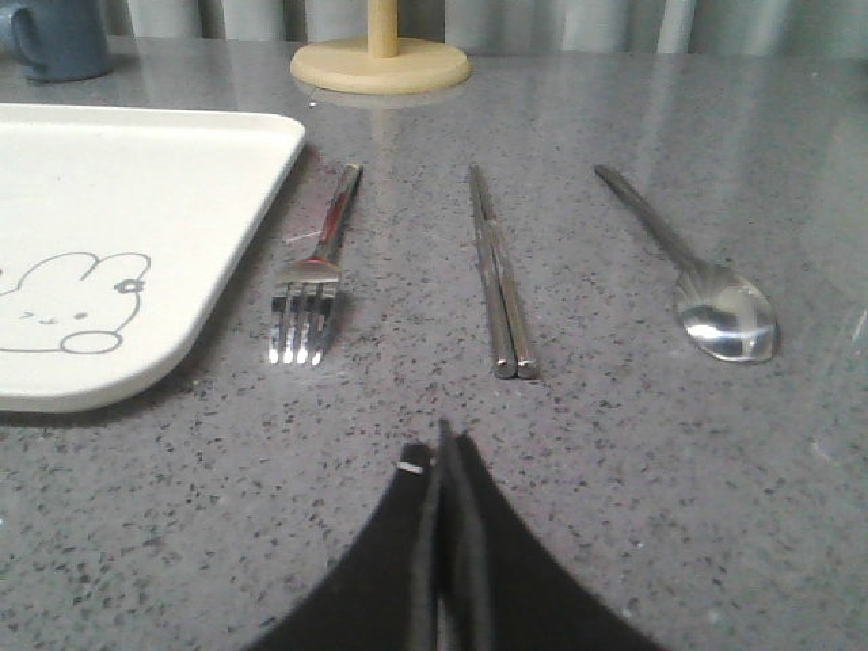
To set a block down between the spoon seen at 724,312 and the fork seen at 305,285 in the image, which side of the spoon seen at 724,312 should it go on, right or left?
left
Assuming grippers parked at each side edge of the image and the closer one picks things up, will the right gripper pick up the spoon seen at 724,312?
yes
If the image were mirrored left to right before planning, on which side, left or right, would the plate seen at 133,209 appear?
right
